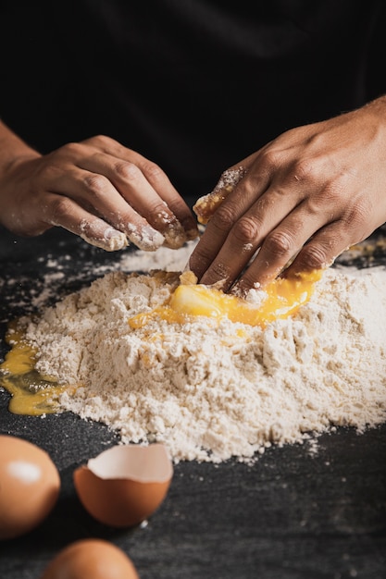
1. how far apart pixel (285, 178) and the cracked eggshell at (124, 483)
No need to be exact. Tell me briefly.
Roughly 211 mm.
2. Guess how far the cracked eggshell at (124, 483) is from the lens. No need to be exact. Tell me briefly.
The cracked eggshell at (124, 483) sits about 470 mm away.
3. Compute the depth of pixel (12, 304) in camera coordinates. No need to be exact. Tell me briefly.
I'd say 692 mm.
